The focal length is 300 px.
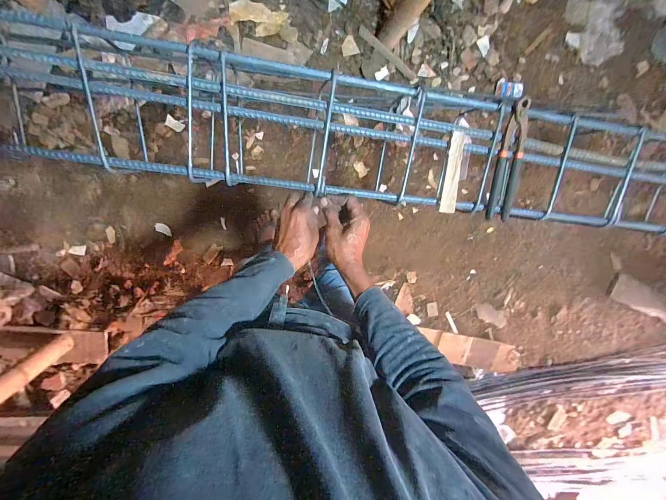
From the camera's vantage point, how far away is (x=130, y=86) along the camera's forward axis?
113.7cm

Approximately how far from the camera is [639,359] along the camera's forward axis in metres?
1.50

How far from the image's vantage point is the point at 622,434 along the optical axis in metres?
1.63

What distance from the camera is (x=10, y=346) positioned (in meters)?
1.27

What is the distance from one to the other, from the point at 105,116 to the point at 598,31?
2.10 metres

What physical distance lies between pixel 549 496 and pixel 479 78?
87.98 inches

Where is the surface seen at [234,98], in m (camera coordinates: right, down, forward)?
(-0.398, -0.609, 1.196)

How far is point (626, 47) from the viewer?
51.03 inches

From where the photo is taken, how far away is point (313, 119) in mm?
1237

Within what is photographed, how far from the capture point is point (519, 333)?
1.44 m

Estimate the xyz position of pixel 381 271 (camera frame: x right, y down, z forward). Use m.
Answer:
(0.220, 0.098, 1.353)

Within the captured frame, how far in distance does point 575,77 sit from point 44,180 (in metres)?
2.26

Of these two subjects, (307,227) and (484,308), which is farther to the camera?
(484,308)

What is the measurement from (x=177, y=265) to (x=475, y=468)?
1284 millimetres

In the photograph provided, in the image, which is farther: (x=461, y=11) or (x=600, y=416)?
(x=600, y=416)

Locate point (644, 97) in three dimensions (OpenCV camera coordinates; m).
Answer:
(1.429, -0.698, 1.360)

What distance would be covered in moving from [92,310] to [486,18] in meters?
2.06

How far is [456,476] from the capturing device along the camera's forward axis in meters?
0.24

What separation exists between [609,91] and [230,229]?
179.0 cm

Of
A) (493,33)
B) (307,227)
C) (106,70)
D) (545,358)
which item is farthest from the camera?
(545,358)

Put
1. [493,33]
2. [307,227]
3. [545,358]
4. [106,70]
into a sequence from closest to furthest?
[307,227] → [106,70] → [493,33] → [545,358]

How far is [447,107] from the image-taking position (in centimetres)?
123.5
